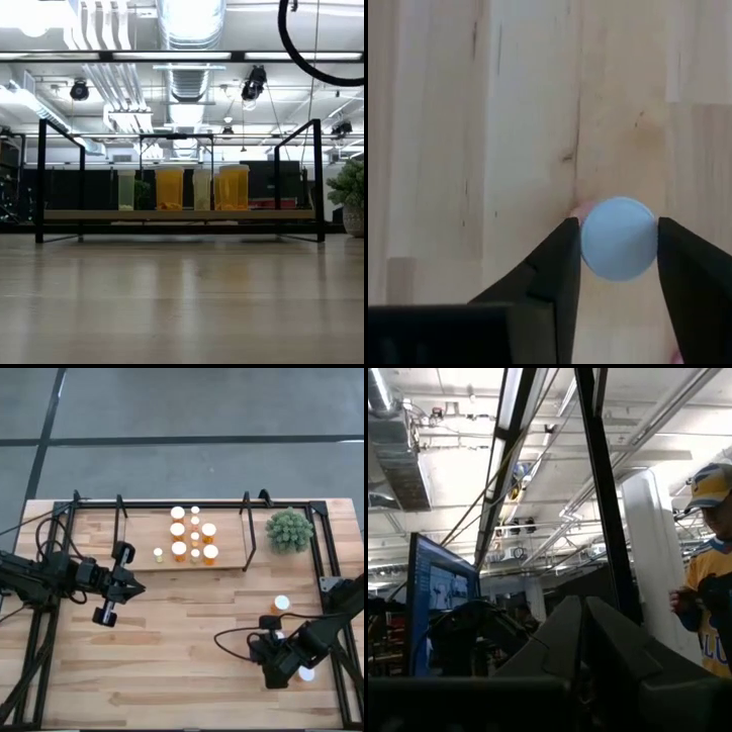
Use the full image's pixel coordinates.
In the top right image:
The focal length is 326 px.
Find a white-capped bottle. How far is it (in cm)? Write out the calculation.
Pixel: (618, 238)
Endpoints: (608, 199), (628, 279)
Size in the image = sqrt((628 - 608)^2 + (279 - 199)^2) = 82 px
Real size ≈ 2.5 cm
Distance from the camera = focal length * real size / size in the image = 326 * 2.5 / 82 = 9.9 cm
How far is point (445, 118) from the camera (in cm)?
16.0
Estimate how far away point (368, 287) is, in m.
0.151
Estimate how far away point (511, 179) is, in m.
0.161
